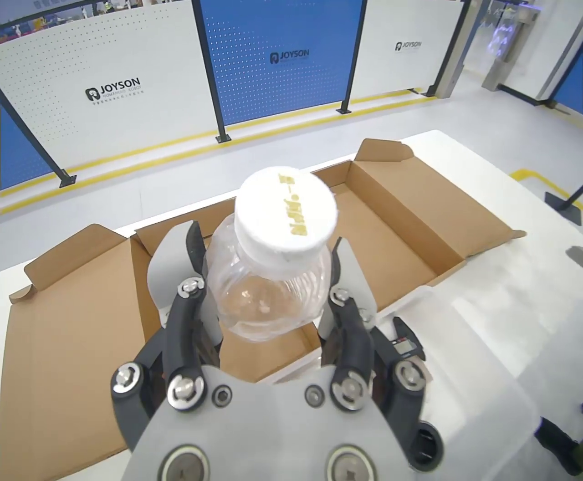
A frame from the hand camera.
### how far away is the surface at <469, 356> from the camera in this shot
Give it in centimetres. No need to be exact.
Estimated at 33 cm.

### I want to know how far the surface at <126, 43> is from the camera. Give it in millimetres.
I'd estimate 1404 mm.

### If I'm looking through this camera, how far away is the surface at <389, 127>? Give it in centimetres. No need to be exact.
The camera is 240 cm from the surface at <389, 127>.

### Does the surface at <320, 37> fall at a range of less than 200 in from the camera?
yes

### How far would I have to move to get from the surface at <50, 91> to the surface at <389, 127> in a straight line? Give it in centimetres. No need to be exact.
I'd say 309 cm.

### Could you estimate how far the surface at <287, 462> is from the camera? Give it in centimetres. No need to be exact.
Roughly 5 cm from the viewpoint.

